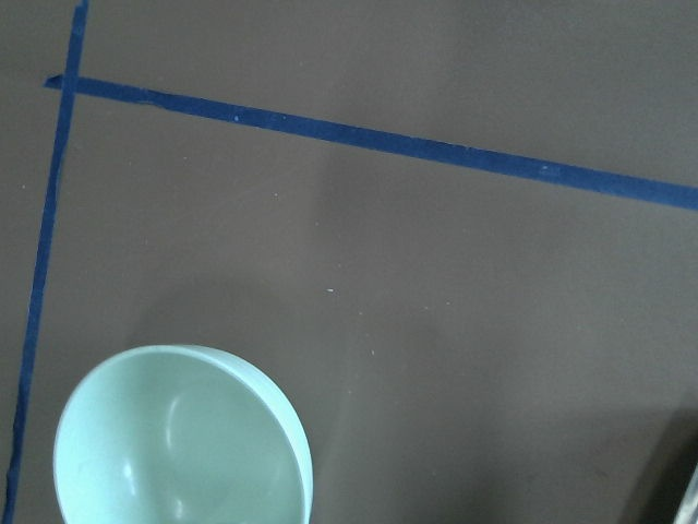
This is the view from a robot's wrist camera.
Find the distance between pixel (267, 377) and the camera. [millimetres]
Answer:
282 mm
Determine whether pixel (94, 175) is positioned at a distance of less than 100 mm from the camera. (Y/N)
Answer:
N
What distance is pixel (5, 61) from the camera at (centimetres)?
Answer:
31.4 cm
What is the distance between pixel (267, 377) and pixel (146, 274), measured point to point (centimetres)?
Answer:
9.5 cm
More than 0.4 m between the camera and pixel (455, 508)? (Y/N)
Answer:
N
